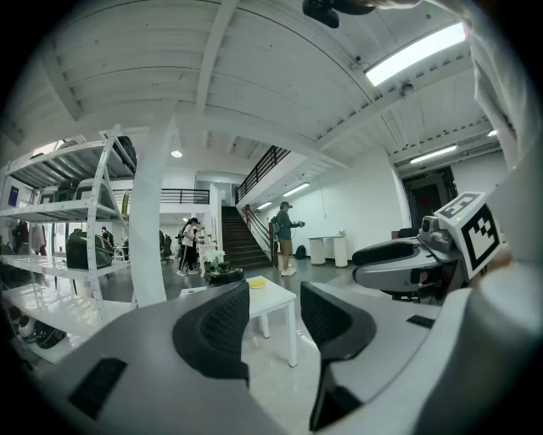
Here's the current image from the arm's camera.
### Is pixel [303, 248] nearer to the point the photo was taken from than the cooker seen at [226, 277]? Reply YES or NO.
NO.

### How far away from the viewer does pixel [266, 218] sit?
The range from the camera to pixel [266, 218] is 646 centimetres.

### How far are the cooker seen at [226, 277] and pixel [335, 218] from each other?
Measured in 3D, the distance from the cooker seen at [226, 277] to pixel [335, 218] is 331 centimetres.

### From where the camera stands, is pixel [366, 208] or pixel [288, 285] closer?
Between pixel [366, 208] and pixel [288, 285], the one closer to the camera is pixel [288, 285].

